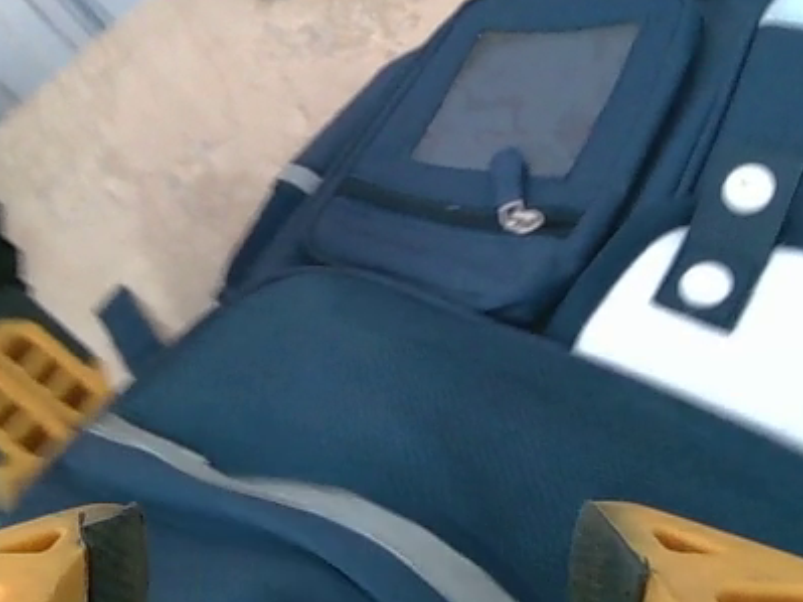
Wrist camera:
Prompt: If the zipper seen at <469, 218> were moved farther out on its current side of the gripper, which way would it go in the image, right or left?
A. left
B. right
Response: B. right

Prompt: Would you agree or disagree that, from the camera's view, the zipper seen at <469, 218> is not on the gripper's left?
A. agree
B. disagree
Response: A. agree

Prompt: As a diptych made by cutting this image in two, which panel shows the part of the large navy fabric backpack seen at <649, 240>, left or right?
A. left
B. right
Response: B. right

